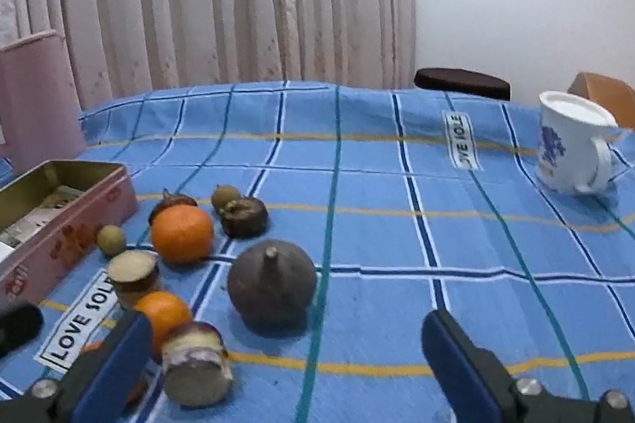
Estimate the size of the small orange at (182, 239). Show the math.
Actual size ≈ 4.4 cm
Opposite edges: (182, 204), (182, 264)
Size in pixels = 264 - 204 = 60 px
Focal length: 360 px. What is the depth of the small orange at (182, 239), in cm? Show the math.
Depth = focal length · actual size / size in pixels = 360 · 4.4 / 60 = 26.4 cm
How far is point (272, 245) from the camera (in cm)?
19.7
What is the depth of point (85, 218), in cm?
26.8
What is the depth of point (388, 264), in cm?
24.0
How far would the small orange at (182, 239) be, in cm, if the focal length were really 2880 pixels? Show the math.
Depth = focal length · actual size / size in pixels = 2880 · 4.4 / 60 = 211.2 cm
